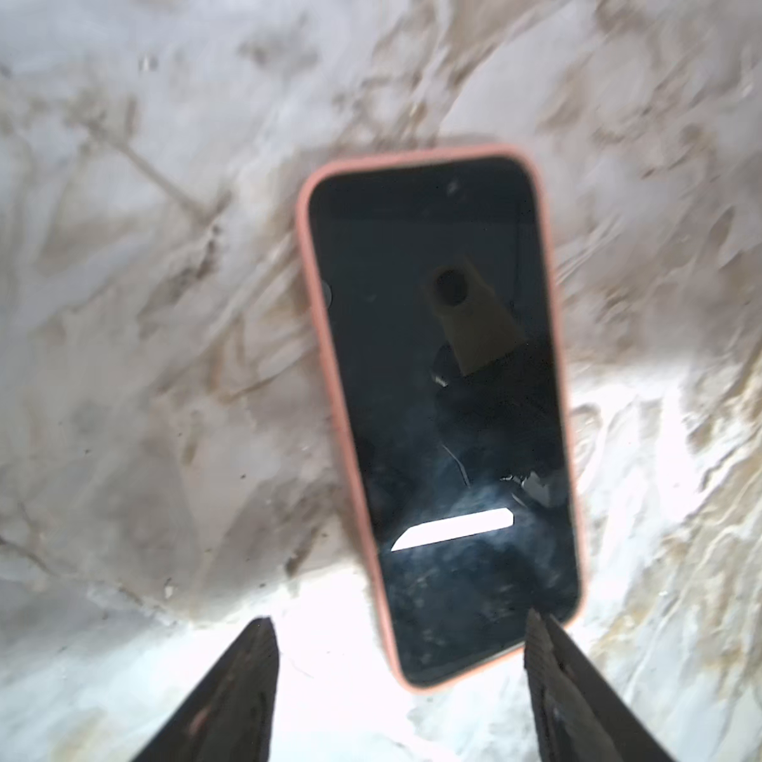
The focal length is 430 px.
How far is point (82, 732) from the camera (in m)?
0.116
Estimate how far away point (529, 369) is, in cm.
13.5
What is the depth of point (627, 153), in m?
0.150
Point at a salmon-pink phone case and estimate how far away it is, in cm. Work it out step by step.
Location: (348, 439)
Edge pixels: (409, 152), (494, 663)
Apparent size = √((494 − 409)² + (663 − 152)²) = 518 px
Physical size ≈ 15.1 cm
Depth = focal length × physical size ÷ apparent size = 430 × 15.1 ÷ 518 = 12.5 cm
